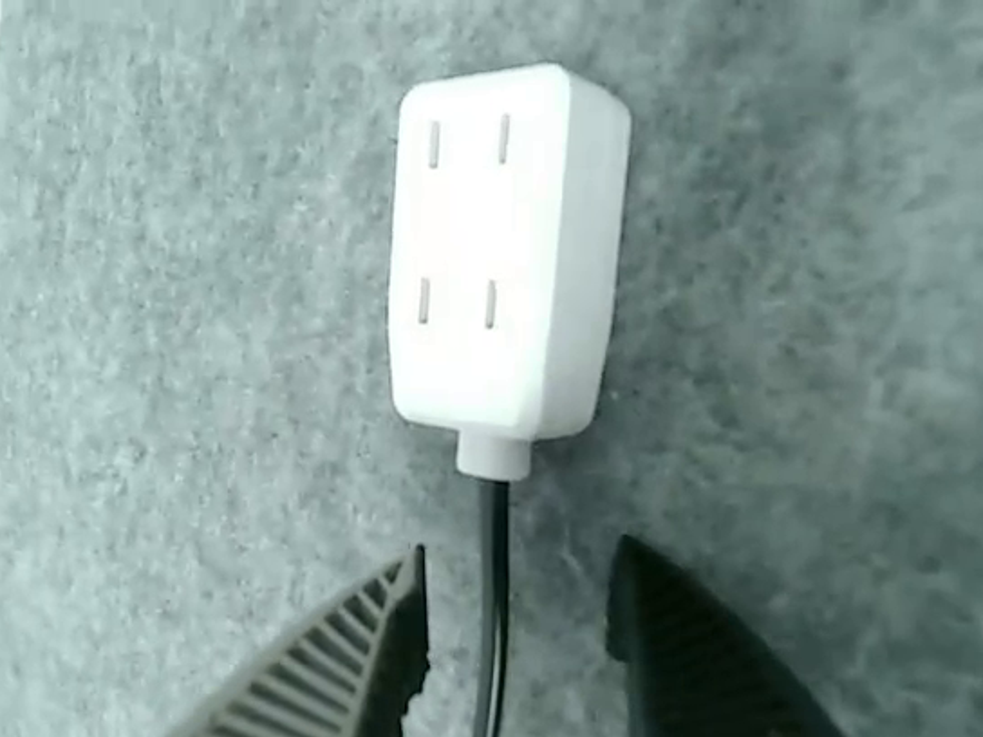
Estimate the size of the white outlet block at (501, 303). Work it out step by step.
Physical size ≈ 6.0 cm
Opposite edges: (489, 479), (518, 68)
Apparent size = sqrt((518 - 489)^2 + (479 - 68)^2) = 412 px
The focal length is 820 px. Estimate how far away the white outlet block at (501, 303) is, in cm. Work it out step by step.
Depth = focal length * physical size / apparent size = 820 * 6.0 / 412 = 11.9 cm
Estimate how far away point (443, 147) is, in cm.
12.3
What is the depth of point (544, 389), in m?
0.119
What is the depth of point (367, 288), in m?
0.168
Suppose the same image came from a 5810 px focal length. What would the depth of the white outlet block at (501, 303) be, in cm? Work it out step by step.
Depth = focal length * physical size / apparent size = 5810 * 6.0 / 412 = 84.6 cm
